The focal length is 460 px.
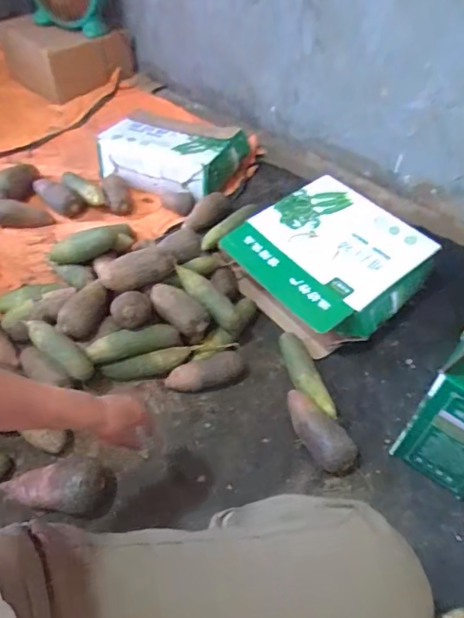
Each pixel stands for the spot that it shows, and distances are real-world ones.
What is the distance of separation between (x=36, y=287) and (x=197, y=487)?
565 millimetres

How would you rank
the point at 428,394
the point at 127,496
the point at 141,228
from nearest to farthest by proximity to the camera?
the point at 428,394 < the point at 127,496 < the point at 141,228

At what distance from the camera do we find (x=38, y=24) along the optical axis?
1.487 m

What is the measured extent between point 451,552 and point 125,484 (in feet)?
1.830

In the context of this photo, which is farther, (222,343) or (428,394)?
(222,343)

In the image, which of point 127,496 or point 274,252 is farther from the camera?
point 274,252

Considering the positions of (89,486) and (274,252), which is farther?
(274,252)

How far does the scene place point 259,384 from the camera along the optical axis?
94.3 cm

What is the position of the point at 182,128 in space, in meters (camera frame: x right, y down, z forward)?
(-0.143, -0.511, 1.325)

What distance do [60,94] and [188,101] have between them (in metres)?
0.502

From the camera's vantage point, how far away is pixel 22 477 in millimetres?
741

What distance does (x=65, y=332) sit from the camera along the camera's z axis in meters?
0.889

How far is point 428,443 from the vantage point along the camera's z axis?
0.752 metres

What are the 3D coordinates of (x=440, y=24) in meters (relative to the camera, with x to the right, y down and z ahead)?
(0.451, -0.616, 1.042)

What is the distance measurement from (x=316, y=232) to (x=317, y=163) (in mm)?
463

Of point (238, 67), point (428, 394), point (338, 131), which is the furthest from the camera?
point (238, 67)

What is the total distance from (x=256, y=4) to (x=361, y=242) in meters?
0.769

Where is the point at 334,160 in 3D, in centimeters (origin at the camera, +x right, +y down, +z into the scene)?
(30.4, -43.9, 139.5)

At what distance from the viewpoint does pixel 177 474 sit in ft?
2.664

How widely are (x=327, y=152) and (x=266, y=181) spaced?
20.3 centimetres

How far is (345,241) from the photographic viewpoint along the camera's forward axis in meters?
1.024

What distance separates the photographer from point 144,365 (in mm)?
909

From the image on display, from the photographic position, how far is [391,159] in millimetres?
1281
